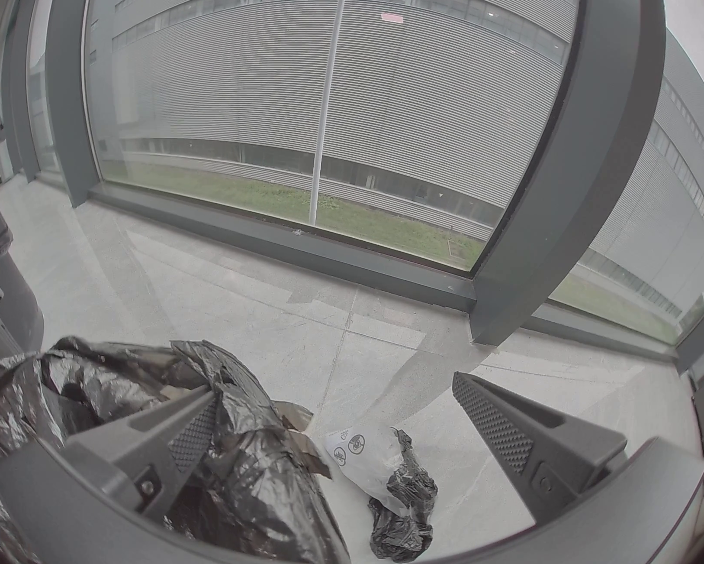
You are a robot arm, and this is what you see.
Determine whether pixel 162,195 or pixel 334,98 is closer to the camera.
It looks like pixel 334,98 is nearer.
Camera distance of pixel 213,113? [centimeters]
Maybe 36.5 centimetres.
Compute the depth of pixel 534,350 in camera coordinates. [centimeters]
About 38.2 centimetres from the camera.
Is pixel 416,68 further away from the camera than pixel 255,249? Yes or no?
no
Distance from camera to pixel 313,305: does it exceed 70 centimetres? Yes or no?
no
How far are pixel 162,195 and pixel 416,68 from each other? [centimeters]
Estimated: 76.0 centimetres.
